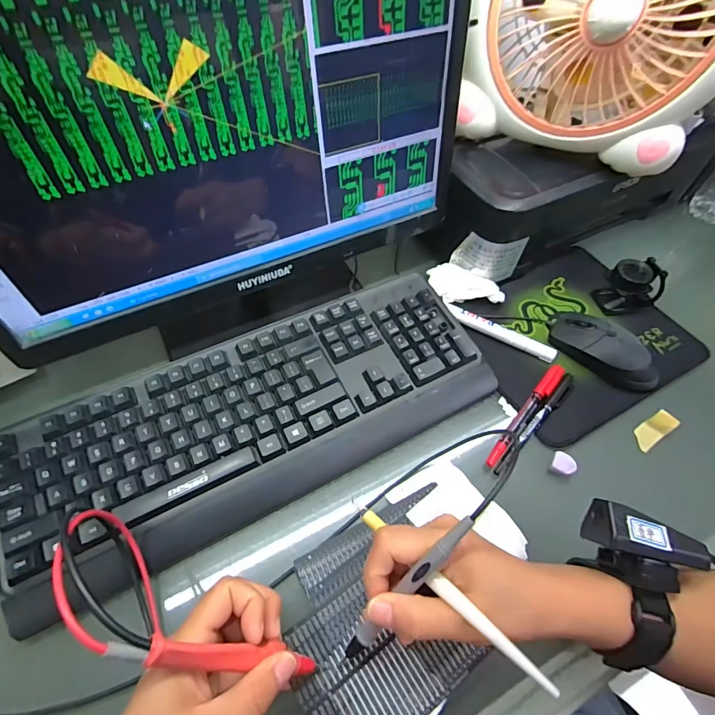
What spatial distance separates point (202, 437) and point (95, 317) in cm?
13.9

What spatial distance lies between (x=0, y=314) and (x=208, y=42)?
0.253 m

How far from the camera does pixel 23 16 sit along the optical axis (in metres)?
0.220

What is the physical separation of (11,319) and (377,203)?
334 mm

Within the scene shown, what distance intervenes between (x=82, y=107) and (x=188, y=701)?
353 mm

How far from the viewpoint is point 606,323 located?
0.440 meters

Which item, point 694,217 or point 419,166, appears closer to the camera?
point 419,166

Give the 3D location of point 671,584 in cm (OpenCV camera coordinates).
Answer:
(20.5, 14.8, 26.1)

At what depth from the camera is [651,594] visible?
0.257 m

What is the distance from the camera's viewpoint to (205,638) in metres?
0.228

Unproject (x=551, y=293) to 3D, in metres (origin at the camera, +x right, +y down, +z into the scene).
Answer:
(0.247, -0.081, 0.509)

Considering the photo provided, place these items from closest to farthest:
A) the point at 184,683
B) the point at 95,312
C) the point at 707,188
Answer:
the point at 184,683
the point at 95,312
the point at 707,188

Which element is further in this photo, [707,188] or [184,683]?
[707,188]

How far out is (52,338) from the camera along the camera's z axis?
340 millimetres

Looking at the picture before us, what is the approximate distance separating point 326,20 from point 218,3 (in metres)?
0.076

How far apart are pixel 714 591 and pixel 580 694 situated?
121 millimetres

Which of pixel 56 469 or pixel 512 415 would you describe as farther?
pixel 512 415

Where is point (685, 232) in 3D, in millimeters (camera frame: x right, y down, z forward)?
(531, -203, 648)

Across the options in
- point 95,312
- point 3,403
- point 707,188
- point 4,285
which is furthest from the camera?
point 707,188

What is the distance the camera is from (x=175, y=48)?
0.257 meters

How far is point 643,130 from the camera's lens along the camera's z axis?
1.283 ft

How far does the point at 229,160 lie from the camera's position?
2.157ft

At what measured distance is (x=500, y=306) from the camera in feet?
1.596
